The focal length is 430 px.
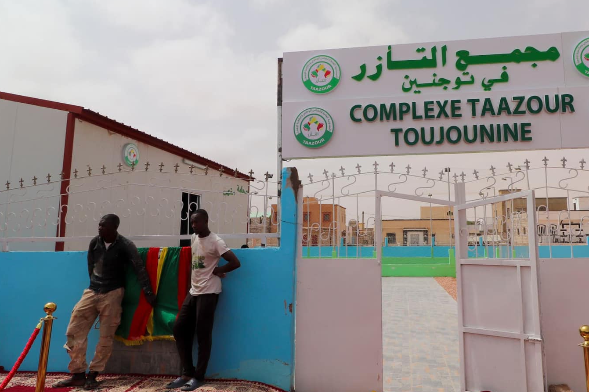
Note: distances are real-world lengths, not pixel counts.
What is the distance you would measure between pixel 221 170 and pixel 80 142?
5378mm

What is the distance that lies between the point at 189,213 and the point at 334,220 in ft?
5.30

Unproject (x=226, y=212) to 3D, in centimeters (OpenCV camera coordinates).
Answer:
(-76, 19, 509)

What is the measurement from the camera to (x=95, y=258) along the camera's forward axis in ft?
16.0

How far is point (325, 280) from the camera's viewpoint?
4.58 m

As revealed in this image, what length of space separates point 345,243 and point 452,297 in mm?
8328

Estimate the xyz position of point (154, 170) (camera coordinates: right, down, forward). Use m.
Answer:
(-3.43, -0.65, 11.22)

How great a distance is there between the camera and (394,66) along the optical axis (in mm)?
5157

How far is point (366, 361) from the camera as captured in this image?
4.41 m

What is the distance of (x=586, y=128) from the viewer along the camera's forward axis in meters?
4.50

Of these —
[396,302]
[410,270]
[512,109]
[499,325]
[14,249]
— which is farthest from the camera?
[410,270]

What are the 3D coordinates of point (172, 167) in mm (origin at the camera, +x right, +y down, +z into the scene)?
(-3059, -743, 11398)

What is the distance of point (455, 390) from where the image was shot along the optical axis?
4458mm

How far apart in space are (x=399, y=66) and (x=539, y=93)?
65.8 inches

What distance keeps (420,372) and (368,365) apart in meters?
1.13

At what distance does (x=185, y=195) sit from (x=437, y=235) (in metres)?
17.5

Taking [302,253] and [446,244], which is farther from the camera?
[446,244]

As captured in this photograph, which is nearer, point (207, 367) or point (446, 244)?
point (207, 367)

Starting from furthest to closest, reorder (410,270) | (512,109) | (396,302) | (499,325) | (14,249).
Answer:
1. (410,270)
2. (396,302)
3. (14,249)
4. (512,109)
5. (499,325)

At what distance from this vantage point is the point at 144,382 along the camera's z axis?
4.76 meters

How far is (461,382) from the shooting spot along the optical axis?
13.5 ft

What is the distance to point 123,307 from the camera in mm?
4997

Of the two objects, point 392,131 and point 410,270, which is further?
point 410,270
